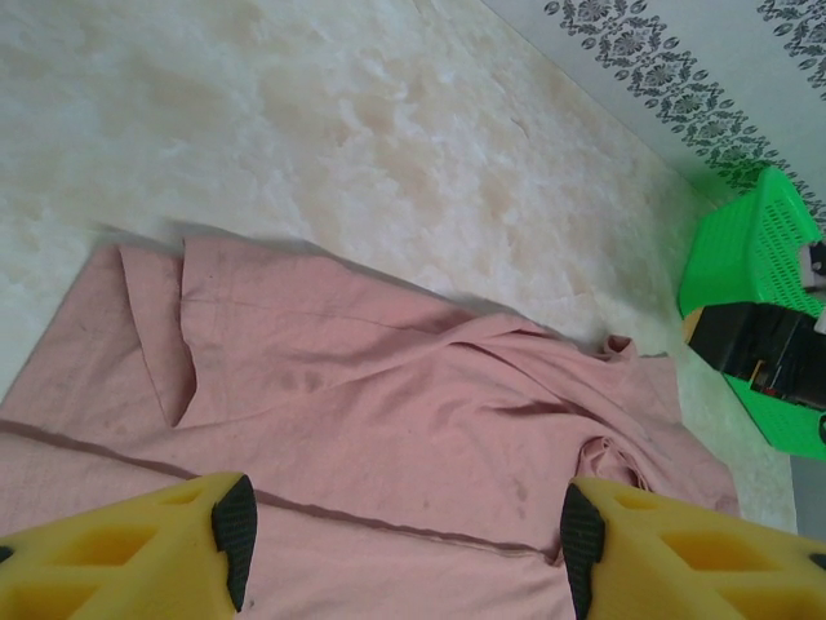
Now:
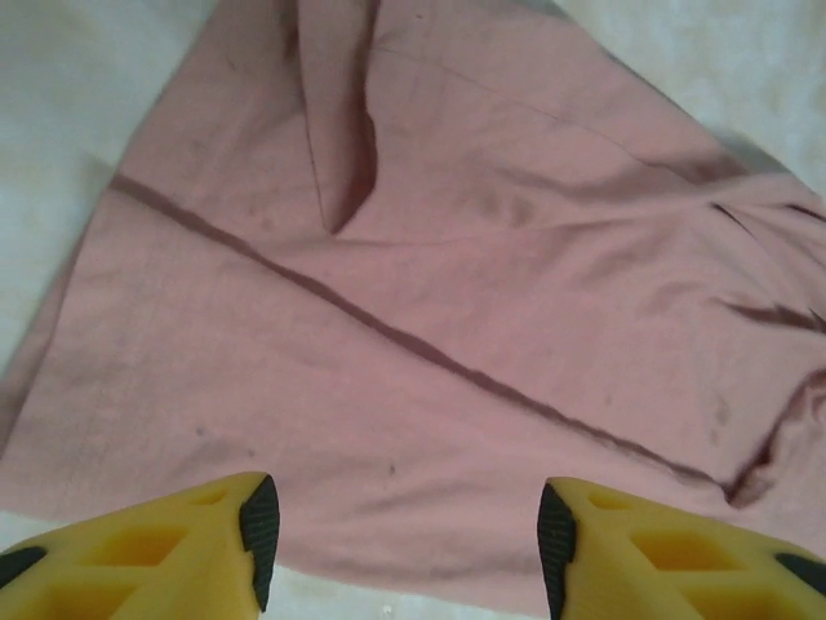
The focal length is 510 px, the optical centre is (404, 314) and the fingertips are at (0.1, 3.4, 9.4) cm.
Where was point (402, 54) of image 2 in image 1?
[203, 300]
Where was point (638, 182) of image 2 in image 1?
[392, 342]
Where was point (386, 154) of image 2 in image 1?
[202, 364]
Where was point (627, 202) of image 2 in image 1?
[386, 357]
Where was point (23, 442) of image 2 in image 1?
out of view
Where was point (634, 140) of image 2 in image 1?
[383, 316]
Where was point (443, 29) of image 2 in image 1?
[228, 280]
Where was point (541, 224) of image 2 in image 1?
[329, 385]
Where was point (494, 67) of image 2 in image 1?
[270, 294]
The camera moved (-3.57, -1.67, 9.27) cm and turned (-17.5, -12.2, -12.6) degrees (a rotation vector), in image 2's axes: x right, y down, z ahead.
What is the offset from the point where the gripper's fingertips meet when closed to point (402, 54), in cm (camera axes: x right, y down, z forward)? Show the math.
Match in image 1: (203, 300)
Lens distortion: small
Without the rotation = (203, 300) rotated by (17.5, 12.2, 12.6) degrees = (336, 111)
Parallax in x = 336 − 402 = -66 px
Pixels from centre = 336 − 404 = -68 px
Depth = (focal length × move right − pixels from centre × move ahead) ÷ parallax = (510 × (-3.57) − (-68) × 9.27) ÷ (-66) = (-1820.7 − (-630.36)) ÷ (-66) = -1190.34 ÷ (-66) = 18.0 cm
Right of the camera = (x − centre x) × depth ÷ focal length = (402 − 404) × 18.0 ÷ 510 = -0.1 cm
Down from the camera = (y − centre y) × depth ÷ focal length = (54 − 314) × 18.0 ÷ 510 = -9.2 cm
From the fingertips = (right, down, depth) − fingertips = (-0.1, -9.2, 18.0) − (0.1, 3.4, 9.4) = (-0.2, -12.6, 8.6) cm
If I closed now, would that point be between the fingertips? no
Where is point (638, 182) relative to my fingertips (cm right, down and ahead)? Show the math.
Match in image 1: (392, 342)
Lens distortion: small
Without the rotation = (392, 342) rotated by (17.5, 12.2, 12.6) degrees = (515, 192)
Parallax in x = 515 − 638 = -123 px
Pixels from centre = 515 − 404 = 111 px
Depth = (focal length × move right − pixels from centre × move ahead) ÷ parallax = (510 × (-3.57) − 111 × 9.27) ÷ (-123) = (-1820.7 − 1028.97) ÷ (-123) = -2849.67 ÷ (-123) = 23.2 cm
Right of the camera = (x − centre x) × depth ÷ focal length = (638 − 404) × 23.2 ÷ 510 = 10.6 cm
Down from the camera = (y − centre y) × depth ÷ focal length = (182 − 314) × 23.2 ÷ 510 = -6.0 cm
From the fingertips = (right, down, depth) − fingertips = (10.6, -6.0, 23.2) − (0.1, 3.4, 9.4) = (10.5, -9.4, 13.8) cm
If I closed now, would that point be between the fingertips? no
